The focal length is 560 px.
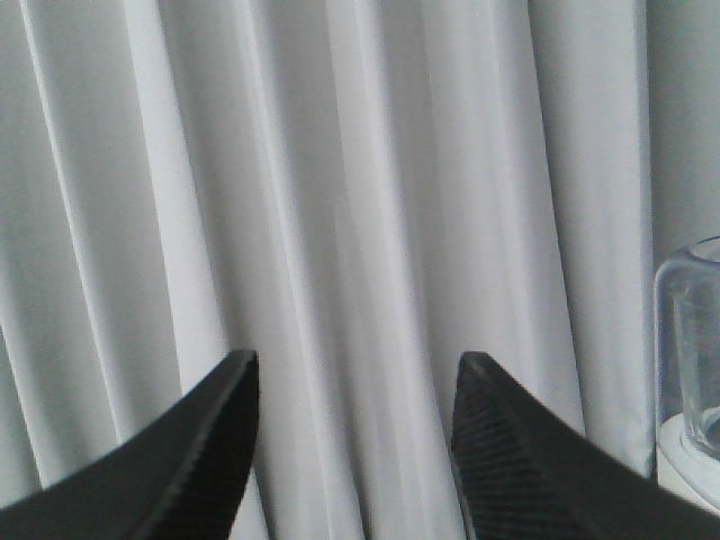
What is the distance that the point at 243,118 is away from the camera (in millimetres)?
658

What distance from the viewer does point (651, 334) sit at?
0.618 metres

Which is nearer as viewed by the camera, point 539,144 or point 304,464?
point 539,144

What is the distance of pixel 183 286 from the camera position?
682mm

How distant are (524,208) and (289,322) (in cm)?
31.7

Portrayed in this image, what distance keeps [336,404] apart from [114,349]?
29.1 cm

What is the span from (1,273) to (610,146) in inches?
28.92

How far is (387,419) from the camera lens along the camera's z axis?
72.5cm

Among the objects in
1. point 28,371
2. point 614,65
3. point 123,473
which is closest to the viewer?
point 123,473

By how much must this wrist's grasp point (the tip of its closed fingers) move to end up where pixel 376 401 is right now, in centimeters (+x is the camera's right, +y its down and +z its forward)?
(2.1, 16.0, 60.3)

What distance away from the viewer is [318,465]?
0.738 m

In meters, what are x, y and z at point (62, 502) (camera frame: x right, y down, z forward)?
(-0.034, 0.028, 0.063)

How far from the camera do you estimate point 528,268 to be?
62.1cm

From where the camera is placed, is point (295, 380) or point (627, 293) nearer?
point (627, 293)

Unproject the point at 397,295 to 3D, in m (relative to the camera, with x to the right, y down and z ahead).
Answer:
(0.044, 0.047, 0.649)

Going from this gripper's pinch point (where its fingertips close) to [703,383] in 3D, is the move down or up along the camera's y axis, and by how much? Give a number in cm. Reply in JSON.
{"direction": "down", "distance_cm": 9.4}

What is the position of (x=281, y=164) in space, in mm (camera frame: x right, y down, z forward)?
(-88, -103, 628)

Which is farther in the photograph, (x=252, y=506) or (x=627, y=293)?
(x=252, y=506)

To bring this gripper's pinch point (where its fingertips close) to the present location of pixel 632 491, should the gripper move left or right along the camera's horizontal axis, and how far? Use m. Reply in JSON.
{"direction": "right", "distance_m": 0.034}

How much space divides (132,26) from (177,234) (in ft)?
0.775

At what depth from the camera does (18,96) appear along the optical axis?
668mm

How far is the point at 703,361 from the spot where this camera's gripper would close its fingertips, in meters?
0.535

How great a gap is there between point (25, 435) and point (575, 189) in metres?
0.790

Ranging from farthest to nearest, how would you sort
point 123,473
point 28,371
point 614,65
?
1. point 28,371
2. point 614,65
3. point 123,473

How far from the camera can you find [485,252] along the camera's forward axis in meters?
0.655

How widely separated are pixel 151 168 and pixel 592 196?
509mm

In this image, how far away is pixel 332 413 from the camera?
701 mm
